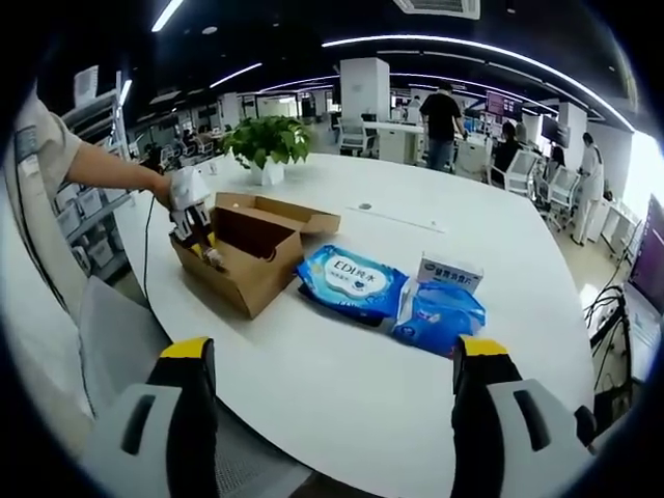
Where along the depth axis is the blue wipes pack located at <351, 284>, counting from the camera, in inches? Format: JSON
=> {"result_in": 13.6}
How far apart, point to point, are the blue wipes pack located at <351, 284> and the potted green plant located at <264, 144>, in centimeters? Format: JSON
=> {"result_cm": 64.6}
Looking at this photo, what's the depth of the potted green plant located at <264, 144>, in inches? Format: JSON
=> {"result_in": 28.5}
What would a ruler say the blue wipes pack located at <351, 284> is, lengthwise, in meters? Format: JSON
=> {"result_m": 0.171}
